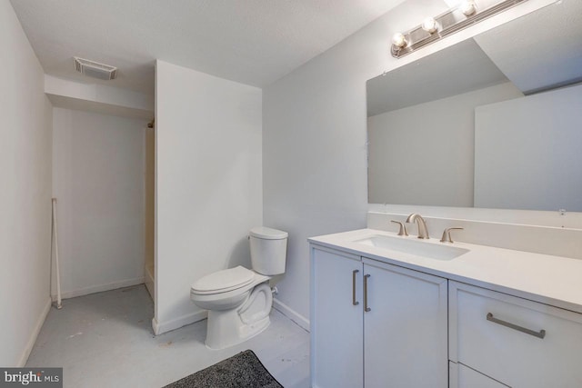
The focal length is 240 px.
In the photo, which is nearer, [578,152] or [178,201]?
[578,152]

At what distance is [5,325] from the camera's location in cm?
127

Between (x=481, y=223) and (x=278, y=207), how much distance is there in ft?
5.19

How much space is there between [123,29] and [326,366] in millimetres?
2359

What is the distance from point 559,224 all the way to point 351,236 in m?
0.84

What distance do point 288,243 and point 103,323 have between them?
174 centimetres

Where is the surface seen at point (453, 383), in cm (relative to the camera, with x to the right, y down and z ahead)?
(52, 61, 78)

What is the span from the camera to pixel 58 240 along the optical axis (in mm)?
2617

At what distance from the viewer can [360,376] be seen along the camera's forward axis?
3.50ft

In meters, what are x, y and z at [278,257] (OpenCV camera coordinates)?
(-0.11, 0.55, 2.08)

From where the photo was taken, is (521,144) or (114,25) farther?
(114,25)

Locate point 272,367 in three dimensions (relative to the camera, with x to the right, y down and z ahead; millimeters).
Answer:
(-120, 1121, 1563)

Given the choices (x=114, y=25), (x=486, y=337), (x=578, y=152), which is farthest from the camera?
(x=114, y=25)

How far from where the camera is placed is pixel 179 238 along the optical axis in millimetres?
2068

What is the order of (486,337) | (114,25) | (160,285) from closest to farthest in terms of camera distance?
(486,337) < (114,25) < (160,285)

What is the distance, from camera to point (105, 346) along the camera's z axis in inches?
69.9

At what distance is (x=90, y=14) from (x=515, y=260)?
2.48m

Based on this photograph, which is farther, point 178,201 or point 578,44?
point 178,201

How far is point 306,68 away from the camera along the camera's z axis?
6.67 ft

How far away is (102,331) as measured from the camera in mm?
1977

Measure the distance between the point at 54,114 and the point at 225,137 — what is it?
1.90 meters

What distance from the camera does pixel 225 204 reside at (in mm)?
2338

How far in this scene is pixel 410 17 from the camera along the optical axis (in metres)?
1.36
